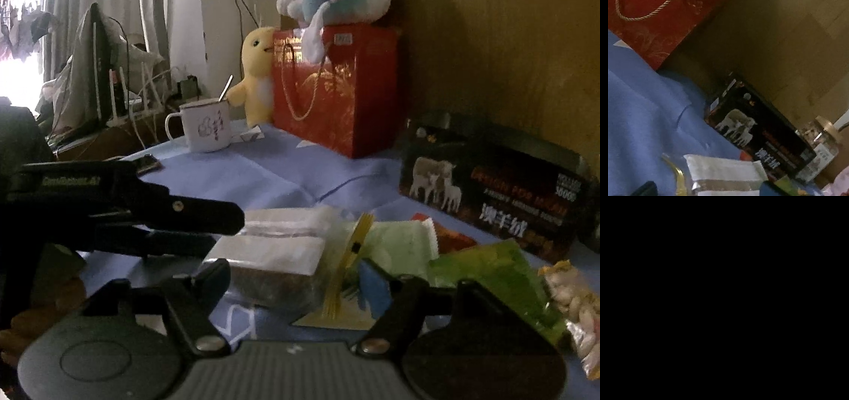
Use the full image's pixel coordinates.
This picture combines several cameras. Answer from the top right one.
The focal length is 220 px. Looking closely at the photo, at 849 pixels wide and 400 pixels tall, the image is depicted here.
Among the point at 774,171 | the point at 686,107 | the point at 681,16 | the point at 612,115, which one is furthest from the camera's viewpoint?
the point at 774,171

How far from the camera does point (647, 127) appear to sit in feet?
0.656

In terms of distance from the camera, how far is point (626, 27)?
1.065 feet

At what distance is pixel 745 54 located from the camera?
48.7cm

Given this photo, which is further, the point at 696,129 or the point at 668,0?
the point at 668,0

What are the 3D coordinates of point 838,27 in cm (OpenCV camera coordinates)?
(26.5, -17.8, 46.5)

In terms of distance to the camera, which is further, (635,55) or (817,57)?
(817,57)

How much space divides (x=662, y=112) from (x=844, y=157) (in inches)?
21.16

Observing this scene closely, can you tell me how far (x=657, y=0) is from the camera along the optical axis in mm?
321

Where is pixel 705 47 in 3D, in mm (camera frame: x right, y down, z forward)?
(-50, -111, 475)

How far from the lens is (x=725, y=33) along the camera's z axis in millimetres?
469

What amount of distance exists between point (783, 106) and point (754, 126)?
21.0 cm

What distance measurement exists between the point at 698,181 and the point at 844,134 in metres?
0.542

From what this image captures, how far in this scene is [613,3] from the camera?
31.2cm

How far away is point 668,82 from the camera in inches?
13.51

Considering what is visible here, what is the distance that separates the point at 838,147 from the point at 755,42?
31.1cm

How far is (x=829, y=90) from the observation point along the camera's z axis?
518 mm

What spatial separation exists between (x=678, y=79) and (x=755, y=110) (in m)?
0.159

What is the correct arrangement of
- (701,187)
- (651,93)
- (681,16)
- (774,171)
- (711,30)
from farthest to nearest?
(711,30) > (774,171) > (681,16) > (651,93) > (701,187)

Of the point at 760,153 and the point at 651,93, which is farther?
the point at 760,153

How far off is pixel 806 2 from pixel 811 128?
0.294 metres

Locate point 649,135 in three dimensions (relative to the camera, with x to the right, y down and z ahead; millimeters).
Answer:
(-73, 33, 191)

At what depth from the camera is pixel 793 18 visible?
462mm
